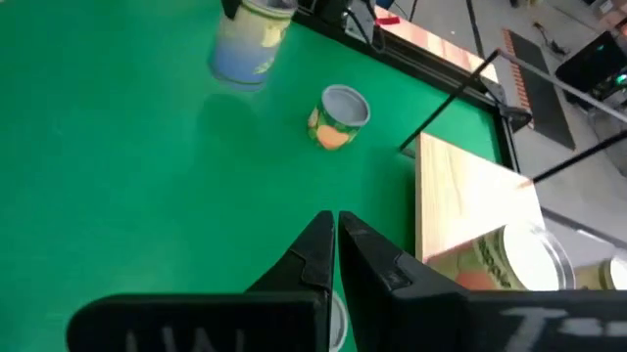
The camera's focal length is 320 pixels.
Checking pixel (502, 17) against pixel (361, 21), the one with less depth is pixel (361, 21).
The camera is separated from pixel (595, 159) by 253.6 cm.
The distance between the lens and pixel (611, 20) is 420.4 cm.
